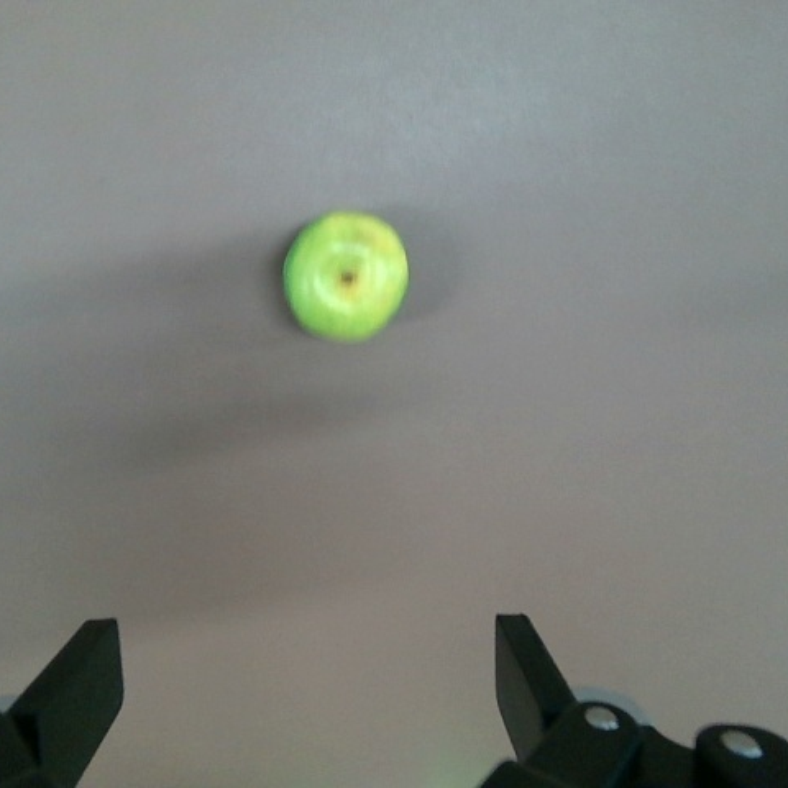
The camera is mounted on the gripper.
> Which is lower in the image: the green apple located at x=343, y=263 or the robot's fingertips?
the robot's fingertips
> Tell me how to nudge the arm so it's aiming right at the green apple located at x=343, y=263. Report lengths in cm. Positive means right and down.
[+0.9, -11.4]
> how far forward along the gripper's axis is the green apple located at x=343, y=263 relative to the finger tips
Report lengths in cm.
24.0
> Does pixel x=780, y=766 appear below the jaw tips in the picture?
yes
